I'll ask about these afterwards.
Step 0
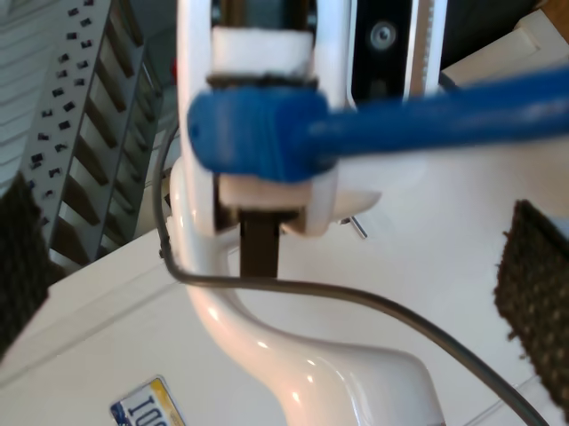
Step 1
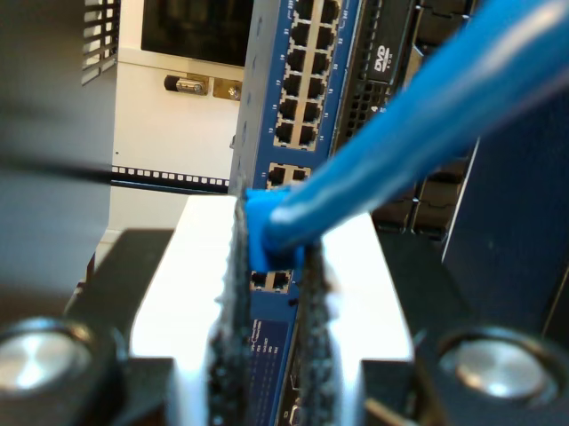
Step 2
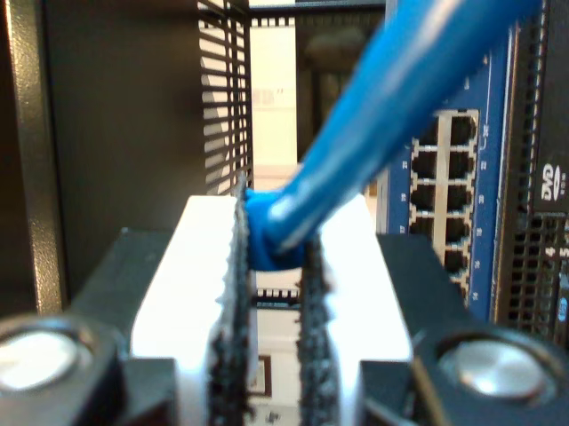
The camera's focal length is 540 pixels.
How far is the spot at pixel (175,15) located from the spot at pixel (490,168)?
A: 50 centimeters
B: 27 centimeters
B
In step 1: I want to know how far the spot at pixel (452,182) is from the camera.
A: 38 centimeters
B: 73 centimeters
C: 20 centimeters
A
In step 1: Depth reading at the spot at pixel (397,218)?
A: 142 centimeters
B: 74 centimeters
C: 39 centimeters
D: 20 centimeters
C
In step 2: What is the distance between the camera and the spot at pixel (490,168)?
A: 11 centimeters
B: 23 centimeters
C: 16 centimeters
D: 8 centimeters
B
